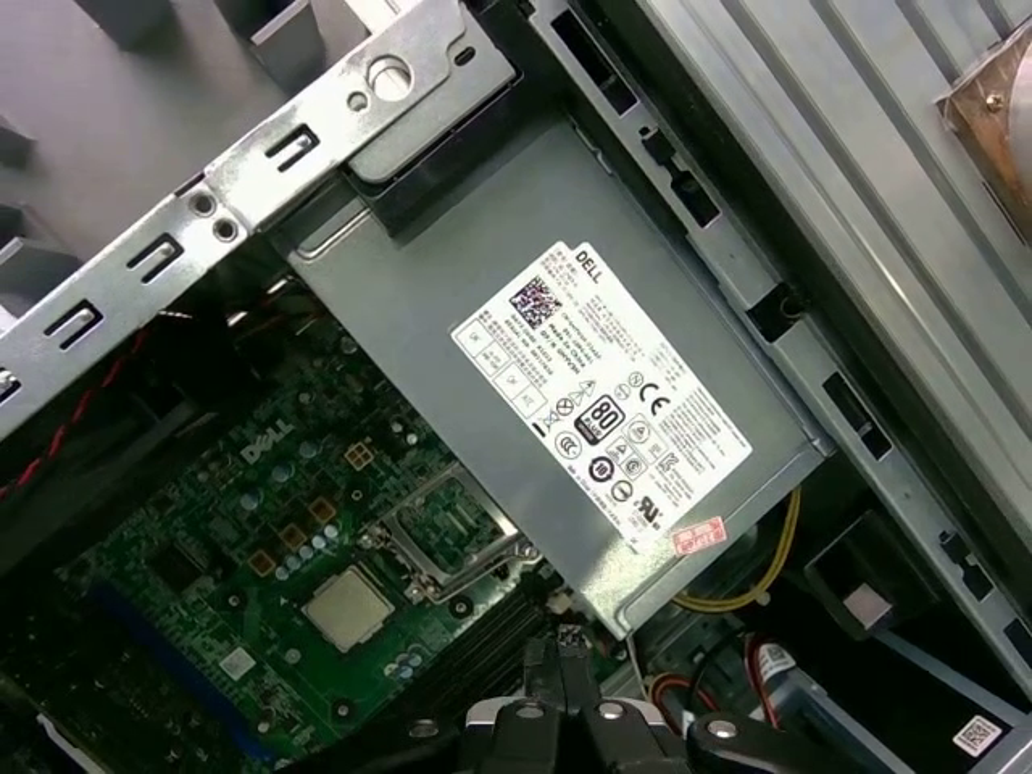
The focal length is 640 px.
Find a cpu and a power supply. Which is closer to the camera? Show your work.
Cpu: pixel (350, 610), depth ≈ 29.8 cm
Power supply: pixel (565, 389), depth ≈ 16.6 cm
Compare the depths: 16.6 < 29.8
Closer: power supply
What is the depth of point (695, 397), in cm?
17.1
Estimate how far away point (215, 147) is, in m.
0.29
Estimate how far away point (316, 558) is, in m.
0.30
